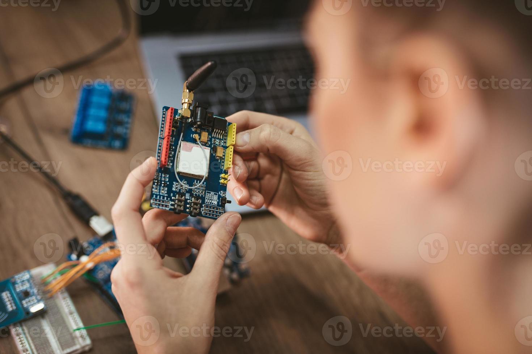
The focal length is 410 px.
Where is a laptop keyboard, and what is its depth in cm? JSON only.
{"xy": [255, 80], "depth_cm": 58.0}
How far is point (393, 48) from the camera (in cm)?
55.5
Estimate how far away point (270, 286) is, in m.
0.477
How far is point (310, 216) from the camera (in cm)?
50.2
